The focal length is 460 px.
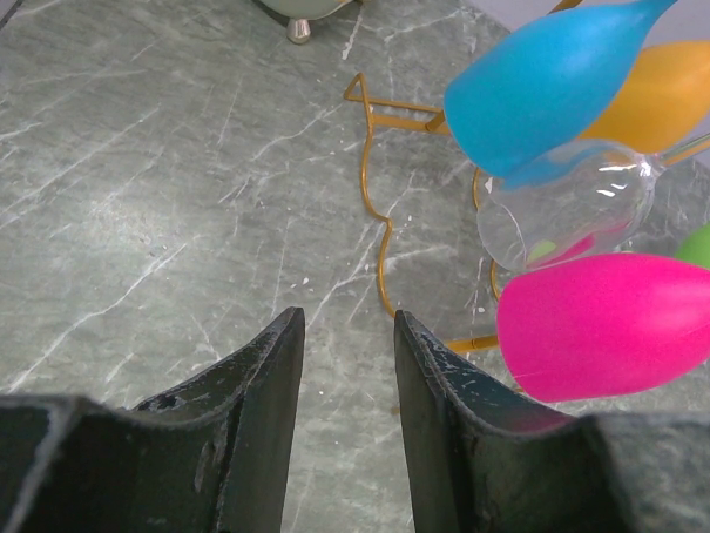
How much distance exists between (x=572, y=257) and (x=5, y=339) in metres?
0.379

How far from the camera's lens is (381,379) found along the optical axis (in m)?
0.433

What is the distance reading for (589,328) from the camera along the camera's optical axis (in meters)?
0.230

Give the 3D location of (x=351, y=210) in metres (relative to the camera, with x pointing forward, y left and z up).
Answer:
(0.470, 0.003, 0.057)

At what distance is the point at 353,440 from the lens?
15.93 inches

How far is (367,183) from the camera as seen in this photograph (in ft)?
1.601

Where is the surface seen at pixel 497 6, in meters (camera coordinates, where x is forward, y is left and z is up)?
(0.658, -0.207, 0.378)

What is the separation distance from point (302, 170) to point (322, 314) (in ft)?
0.477

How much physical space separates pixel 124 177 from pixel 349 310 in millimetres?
228

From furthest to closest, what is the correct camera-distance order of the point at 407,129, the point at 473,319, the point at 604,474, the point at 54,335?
1. the point at 407,129
2. the point at 473,319
3. the point at 54,335
4. the point at 604,474

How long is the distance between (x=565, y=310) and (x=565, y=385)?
44mm

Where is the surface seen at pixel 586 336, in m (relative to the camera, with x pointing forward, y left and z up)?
(0.231, -0.117, -0.035)

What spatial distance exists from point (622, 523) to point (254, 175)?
43.2 cm

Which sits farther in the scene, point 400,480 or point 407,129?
point 407,129

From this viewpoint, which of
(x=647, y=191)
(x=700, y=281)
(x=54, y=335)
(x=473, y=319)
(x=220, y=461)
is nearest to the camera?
(x=220, y=461)

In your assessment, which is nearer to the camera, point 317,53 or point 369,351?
point 369,351

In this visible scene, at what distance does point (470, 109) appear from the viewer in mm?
286

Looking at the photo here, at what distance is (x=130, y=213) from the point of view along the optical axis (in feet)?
1.235

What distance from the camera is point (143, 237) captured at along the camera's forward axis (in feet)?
1.231

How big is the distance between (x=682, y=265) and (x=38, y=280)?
1.346 ft

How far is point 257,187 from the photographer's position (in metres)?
0.432

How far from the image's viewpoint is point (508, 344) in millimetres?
264

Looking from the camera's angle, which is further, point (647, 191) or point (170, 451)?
point (647, 191)
